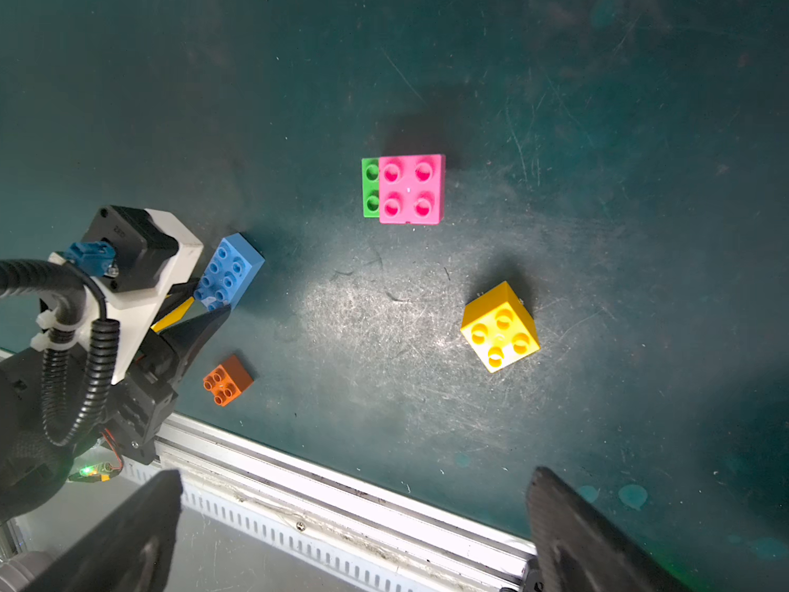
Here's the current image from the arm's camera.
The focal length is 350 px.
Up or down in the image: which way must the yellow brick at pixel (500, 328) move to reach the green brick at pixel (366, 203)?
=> Up.
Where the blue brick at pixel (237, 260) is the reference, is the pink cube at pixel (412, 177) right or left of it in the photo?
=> Right.
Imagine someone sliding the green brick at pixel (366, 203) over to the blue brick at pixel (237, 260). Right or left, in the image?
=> Left.
